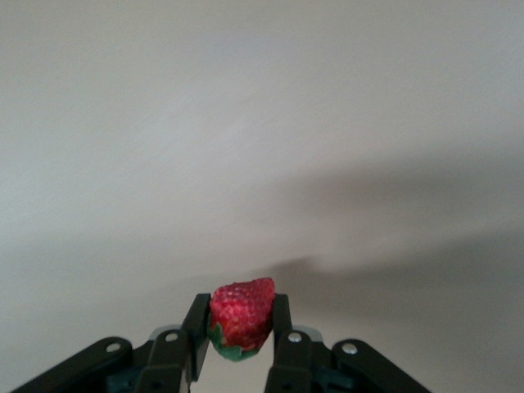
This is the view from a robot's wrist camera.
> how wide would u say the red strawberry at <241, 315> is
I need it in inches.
About 1.1 inches.
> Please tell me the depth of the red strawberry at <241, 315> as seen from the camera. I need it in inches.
About 5.0 inches.
